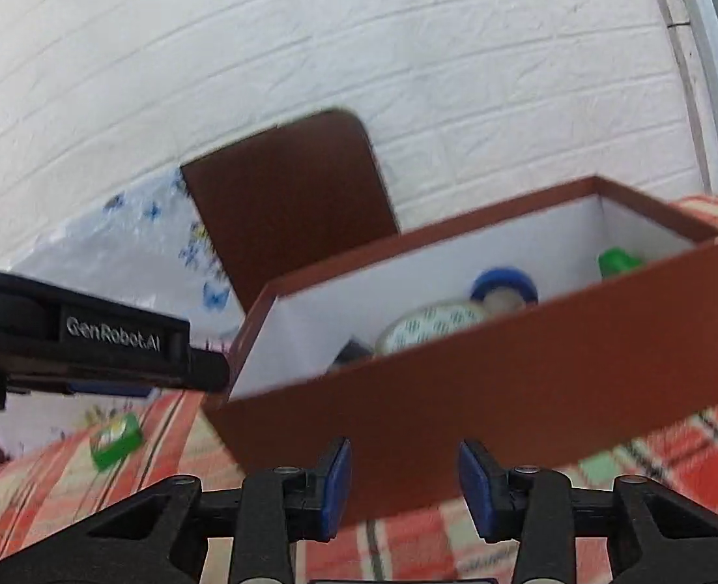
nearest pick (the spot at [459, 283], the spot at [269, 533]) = the spot at [269, 533]
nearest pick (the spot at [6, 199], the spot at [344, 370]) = the spot at [344, 370]
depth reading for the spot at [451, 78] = 536 mm
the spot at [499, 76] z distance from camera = 539 mm
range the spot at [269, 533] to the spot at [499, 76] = 590 mm
